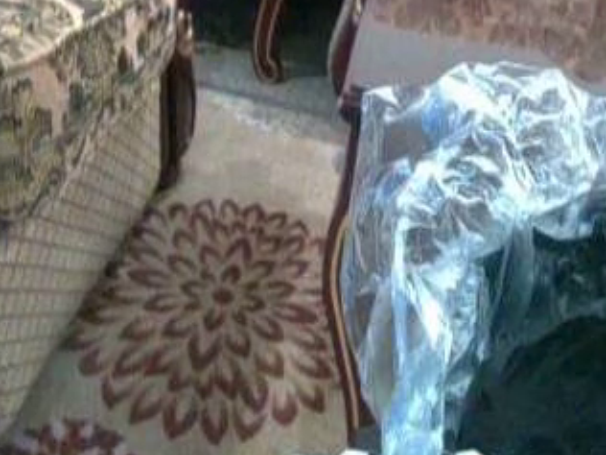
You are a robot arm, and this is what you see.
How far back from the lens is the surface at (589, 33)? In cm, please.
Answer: 92.1 cm.
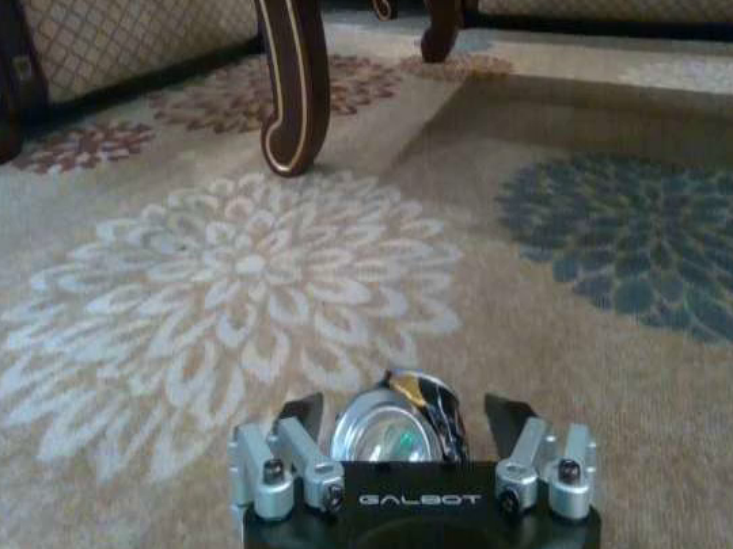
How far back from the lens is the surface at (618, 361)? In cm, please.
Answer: 34.8 cm.
